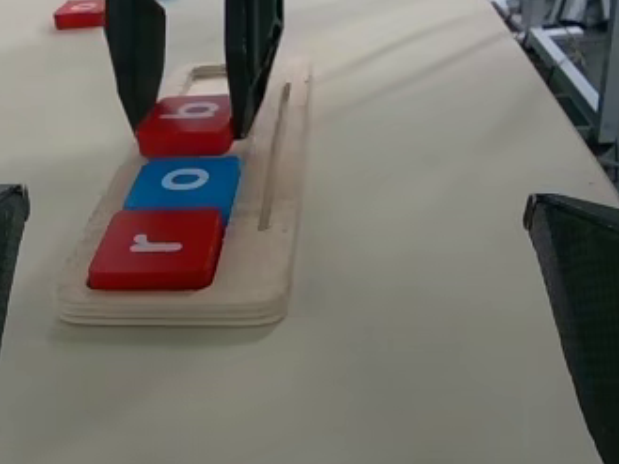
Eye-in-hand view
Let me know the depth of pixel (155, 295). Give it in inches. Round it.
7 inches
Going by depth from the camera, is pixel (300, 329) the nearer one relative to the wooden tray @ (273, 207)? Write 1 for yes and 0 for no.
1
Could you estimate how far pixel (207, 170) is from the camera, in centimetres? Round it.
22 centimetres
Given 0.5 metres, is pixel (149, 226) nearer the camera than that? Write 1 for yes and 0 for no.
1
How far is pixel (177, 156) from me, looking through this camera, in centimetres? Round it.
22 centimetres
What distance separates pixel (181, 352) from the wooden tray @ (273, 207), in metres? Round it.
0.05 metres
